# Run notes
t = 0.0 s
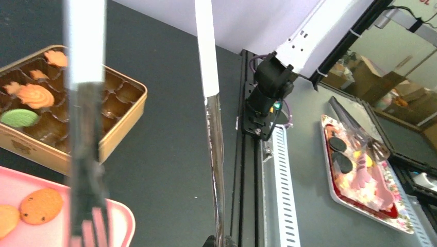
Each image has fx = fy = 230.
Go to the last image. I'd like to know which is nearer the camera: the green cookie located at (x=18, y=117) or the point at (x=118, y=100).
The green cookie located at (x=18, y=117)
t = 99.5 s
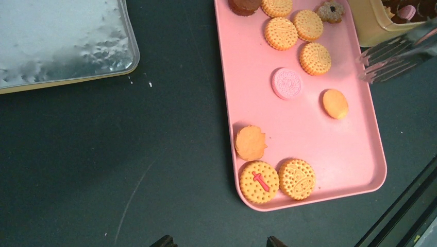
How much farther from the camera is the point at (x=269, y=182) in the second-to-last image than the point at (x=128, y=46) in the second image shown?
18.8 cm
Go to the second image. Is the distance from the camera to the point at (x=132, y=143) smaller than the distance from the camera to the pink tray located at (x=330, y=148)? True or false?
True
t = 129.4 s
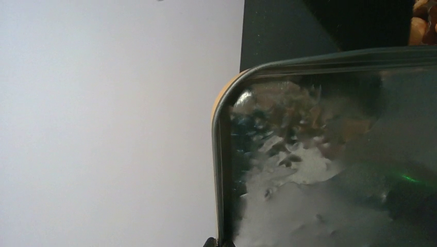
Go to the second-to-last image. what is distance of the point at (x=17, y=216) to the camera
Around 20.4 cm
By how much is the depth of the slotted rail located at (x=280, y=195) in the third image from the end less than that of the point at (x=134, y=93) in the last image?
15.0 cm
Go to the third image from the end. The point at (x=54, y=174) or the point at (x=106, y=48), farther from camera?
The point at (x=106, y=48)
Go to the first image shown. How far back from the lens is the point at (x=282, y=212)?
Around 40.5 cm
